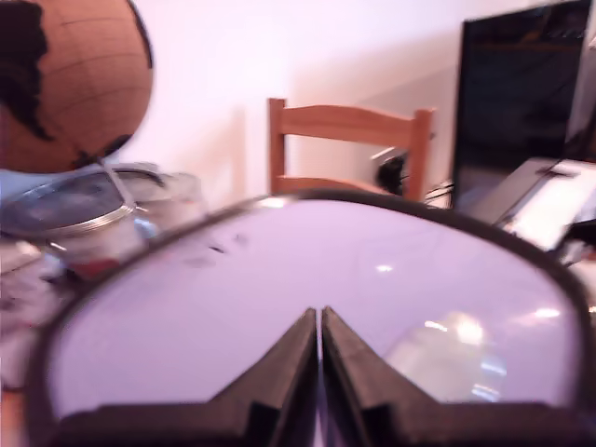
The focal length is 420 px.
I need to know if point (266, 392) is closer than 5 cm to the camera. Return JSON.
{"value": false}
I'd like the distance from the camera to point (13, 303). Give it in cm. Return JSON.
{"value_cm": 48.8}
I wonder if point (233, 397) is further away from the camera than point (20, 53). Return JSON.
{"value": false}
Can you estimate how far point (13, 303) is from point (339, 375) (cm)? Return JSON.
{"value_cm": 52.4}
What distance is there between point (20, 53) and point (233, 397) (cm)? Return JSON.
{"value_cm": 46.6}
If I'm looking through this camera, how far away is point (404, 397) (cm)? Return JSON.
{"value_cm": 7.9}
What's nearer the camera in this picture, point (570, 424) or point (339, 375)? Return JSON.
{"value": "point (570, 424)"}
